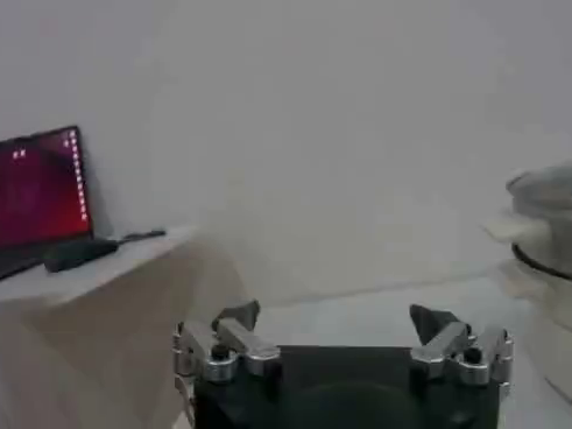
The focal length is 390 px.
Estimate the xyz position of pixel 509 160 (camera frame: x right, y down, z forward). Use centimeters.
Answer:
(40.5, -9.8, 66.3)

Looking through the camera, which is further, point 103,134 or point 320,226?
point 103,134

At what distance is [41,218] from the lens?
85.5 centimetres

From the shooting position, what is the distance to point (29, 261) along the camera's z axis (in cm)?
68.7

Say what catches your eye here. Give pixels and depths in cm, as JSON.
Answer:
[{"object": "laptop", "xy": [9, 192], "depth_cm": 87.0}]

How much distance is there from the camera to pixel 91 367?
0.96 metres

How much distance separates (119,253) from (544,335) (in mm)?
605

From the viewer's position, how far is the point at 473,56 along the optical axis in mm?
641

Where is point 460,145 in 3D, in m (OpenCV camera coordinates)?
(0.320, -0.127, 0.678)

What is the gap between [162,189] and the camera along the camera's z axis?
2.737 feet

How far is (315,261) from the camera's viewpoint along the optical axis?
795mm

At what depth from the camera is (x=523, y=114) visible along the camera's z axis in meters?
0.64

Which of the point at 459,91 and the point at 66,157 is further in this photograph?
the point at 66,157

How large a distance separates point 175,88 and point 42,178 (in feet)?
1.16

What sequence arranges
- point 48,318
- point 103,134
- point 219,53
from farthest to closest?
1. point 48,318
2. point 103,134
3. point 219,53

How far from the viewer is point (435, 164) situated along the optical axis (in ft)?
2.29

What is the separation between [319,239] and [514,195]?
1.449 ft

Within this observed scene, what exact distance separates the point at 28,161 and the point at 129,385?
56.4cm
